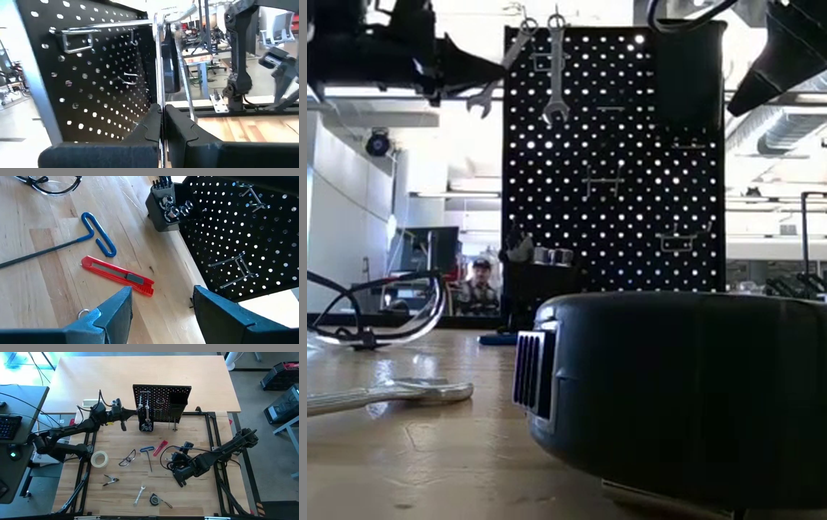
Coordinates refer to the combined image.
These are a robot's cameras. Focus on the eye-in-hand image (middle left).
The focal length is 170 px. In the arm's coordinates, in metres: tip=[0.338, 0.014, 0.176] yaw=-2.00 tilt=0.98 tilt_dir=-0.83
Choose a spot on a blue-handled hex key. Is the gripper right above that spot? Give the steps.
Blue-handled hex key: at (58, 247)
Going straight down, the gripper lands at: (92, 329)
Gap right in the picture ≈ -0.078 m
Gap up in the picture ≈ 0.125 m
Picture right, in the arm's axes = (cos(yaw), sin(yaw)) = (cos(-2.00), sin(-2.00)) = (-0.416, -0.909)
Picture up, in the arm's axes = (-sin(yaw), cos(yaw)) = (0.909, -0.416)
Move = gap right × picture right + gap up × picture up = -0.078 × (-0.416, -0.909) + 0.125 × (0.909, -0.416) = (0.146, 0.019) m
New position = tip + move = (0.338, 0.014) + (0.146, 0.019) = (0.484, 0.033) m
Distance to move = √(0.146² + 0.019²) = 0.147 m
Lined up (within 0.02 m)? 0.147 ≥ 0.02, so no
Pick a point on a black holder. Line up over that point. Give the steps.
Black holder: at (157, 214)
Going straight down, the gripper lands at: (92, 329)
Gap right in the picture ≈ 0.082 m
Gap up in the picture ≈ 0.225 m
Picture right, in the arm's axes = (cos(yaw), sin(yaw)) = (cos(-2.00), sin(-2.00)) = (-0.416, -0.909)
Picture up, in the arm's axes = (-sin(yaw), cos(yaw)) = (0.909, -0.416)
Move = gap right × picture right + gap up × picture up = 0.082 × (-0.416, -0.909) + 0.225 × (0.909, -0.416) = (0.170, -0.168) m
New position = tip + move = (0.338, 0.014) + (0.170, -0.168) = (0.508, -0.154) m
Distance to move = √(0.170² + (-0.168)²) = 0.239 m
Lined up before the move (within 0.02 m)? 0.239 ≥ 0.02, so no
